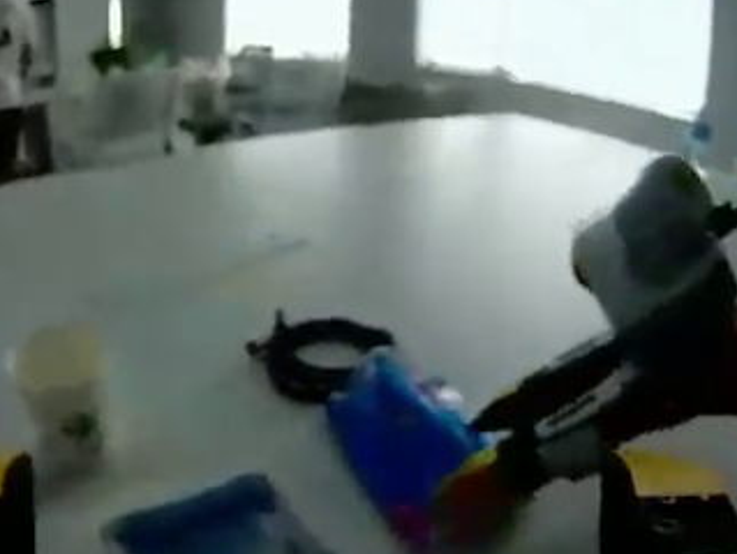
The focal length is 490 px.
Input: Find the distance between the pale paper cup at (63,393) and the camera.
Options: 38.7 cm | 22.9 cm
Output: 22.9 cm
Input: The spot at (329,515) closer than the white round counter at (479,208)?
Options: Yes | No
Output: Yes
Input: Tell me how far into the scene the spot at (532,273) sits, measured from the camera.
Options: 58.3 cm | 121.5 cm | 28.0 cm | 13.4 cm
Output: 58.3 cm
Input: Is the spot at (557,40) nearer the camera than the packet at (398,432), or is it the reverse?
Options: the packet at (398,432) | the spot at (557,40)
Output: the packet at (398,432)
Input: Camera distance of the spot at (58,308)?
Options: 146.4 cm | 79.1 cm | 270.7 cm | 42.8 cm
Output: 42.8 cm
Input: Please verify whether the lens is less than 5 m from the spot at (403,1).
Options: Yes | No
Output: Yes
